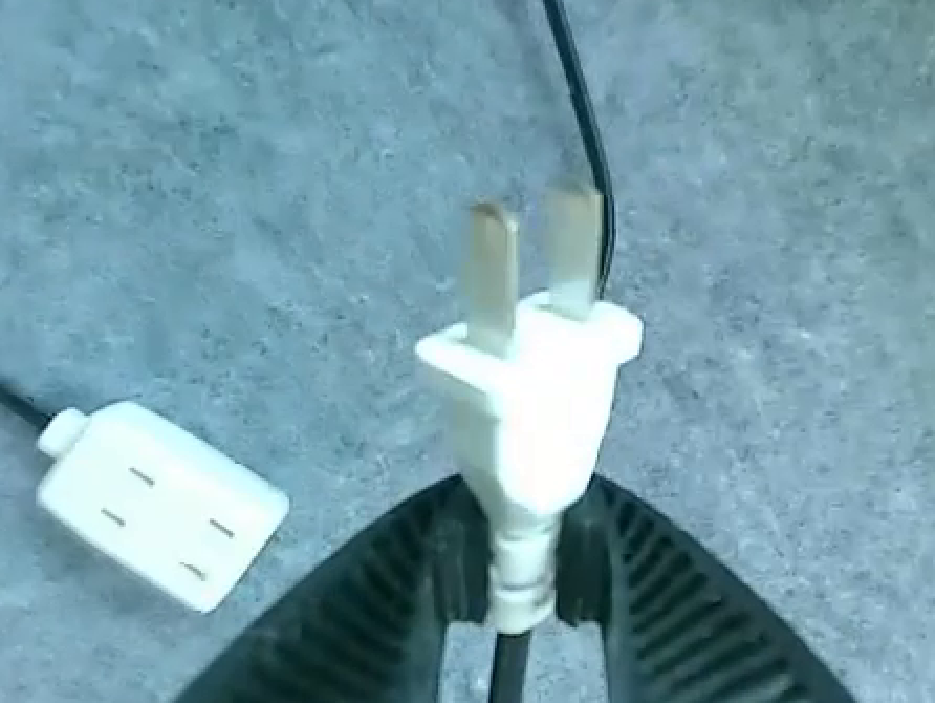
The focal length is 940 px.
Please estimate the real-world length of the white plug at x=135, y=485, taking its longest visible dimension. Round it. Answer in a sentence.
The estimated length of the white plug at x=135, y=485 is 6 centimetres.
